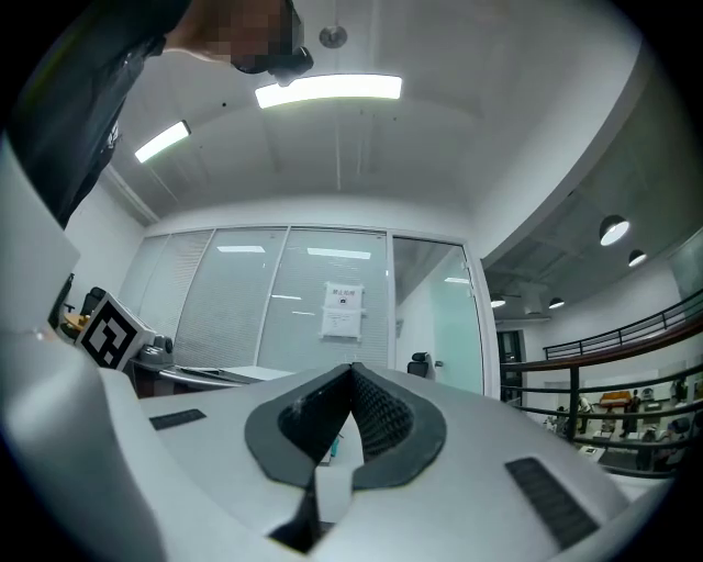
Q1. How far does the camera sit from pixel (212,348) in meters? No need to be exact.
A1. 1.2 m

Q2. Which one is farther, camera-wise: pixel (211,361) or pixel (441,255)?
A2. Pixel (441,255)

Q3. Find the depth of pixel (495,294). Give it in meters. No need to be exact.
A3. 3.2 m

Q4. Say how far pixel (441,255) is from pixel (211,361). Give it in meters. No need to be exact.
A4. 2.7 m

